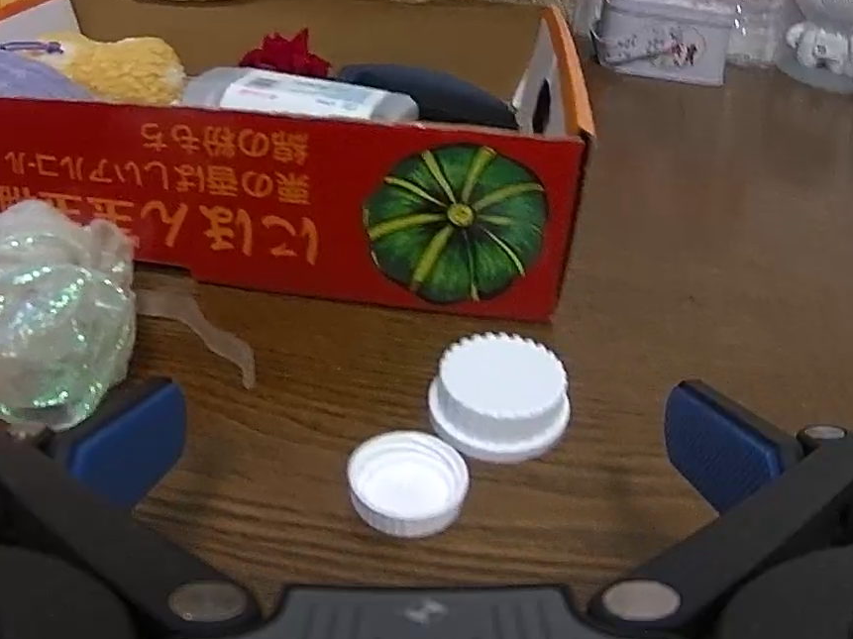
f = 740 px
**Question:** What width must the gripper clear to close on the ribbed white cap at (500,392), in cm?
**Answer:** My estimate is 4 cm.

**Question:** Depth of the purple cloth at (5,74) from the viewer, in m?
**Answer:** Roughly 0.30 m.

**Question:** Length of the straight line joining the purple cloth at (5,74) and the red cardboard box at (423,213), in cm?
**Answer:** I'd say 21 cm.

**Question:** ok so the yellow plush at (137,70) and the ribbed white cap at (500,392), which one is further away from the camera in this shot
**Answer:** The yellow plush is the farther one.

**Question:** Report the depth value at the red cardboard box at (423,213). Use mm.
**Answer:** The camera is 237 mm from the red cardboard box at (423,213).

